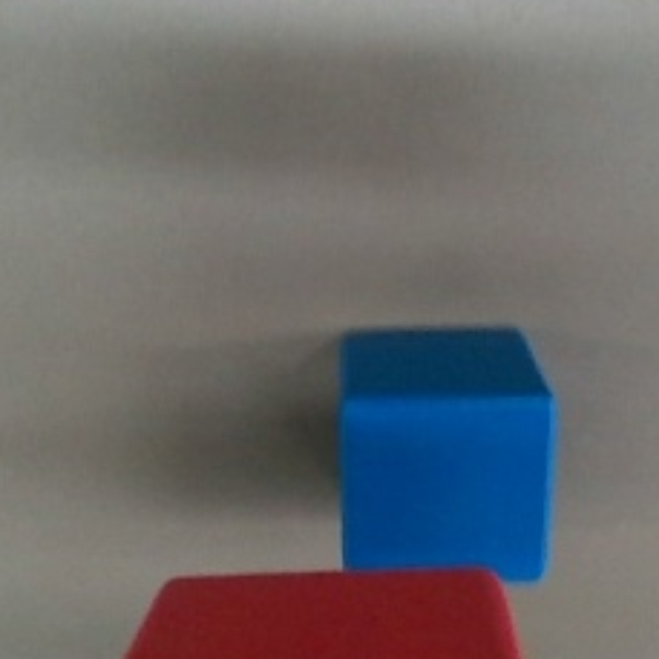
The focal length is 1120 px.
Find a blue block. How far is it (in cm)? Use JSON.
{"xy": [447, 407], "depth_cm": 25.5}
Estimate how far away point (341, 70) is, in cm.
27.4
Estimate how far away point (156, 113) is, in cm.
27.5
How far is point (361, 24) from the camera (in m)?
0.271
